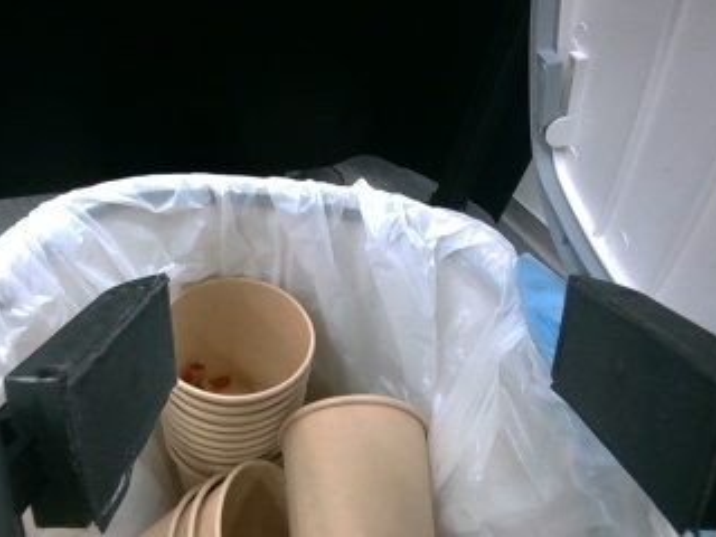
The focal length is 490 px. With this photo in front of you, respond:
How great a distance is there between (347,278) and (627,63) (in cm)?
13.7

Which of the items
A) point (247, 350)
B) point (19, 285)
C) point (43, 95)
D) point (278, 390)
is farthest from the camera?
point (43, 95)

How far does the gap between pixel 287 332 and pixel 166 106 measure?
1212mm

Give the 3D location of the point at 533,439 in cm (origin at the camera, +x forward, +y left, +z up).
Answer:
(16.6, -5.8, -5.7)

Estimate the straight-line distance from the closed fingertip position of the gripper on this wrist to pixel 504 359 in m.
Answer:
0.093

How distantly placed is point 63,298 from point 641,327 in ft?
0.594

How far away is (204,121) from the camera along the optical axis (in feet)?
4.352

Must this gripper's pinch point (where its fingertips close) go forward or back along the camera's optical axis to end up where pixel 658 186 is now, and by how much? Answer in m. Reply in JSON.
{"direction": "forward", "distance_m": 0.035}

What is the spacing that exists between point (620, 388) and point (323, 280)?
167 millimetres

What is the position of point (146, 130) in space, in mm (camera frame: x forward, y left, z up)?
(1269, 571, 371)

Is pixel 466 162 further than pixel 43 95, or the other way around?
pixel 466 162

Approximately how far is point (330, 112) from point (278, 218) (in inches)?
52.61

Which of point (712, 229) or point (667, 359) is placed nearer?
point (667, 359)

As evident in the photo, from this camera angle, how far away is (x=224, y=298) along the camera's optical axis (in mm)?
244

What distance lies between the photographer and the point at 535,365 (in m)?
0.172

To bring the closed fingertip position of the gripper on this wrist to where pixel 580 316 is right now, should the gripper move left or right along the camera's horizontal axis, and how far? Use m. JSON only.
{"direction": "right", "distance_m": 0.040}

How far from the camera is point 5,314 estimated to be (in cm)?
15.1

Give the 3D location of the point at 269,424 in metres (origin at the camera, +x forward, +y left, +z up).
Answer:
(0.213, 0.040, -0.069)

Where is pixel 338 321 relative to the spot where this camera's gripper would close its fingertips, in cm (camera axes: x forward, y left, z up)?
(13.6, 1.1, -2.0)

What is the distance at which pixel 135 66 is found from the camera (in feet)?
3.844

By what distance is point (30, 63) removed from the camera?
106.7cm

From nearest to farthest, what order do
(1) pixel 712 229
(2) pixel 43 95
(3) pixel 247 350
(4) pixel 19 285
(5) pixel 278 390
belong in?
(1) pixel 712 229
(4) pixel 19 285
(5) pixel 278 390
(3) pixel 247 350
(2) pixel 43 95

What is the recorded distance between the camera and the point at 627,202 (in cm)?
16.4

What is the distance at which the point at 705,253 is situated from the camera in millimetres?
133

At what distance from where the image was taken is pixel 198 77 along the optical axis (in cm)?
125.4

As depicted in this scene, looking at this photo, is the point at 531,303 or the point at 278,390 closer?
the point at 531,303

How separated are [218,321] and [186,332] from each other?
1.7 centimetres
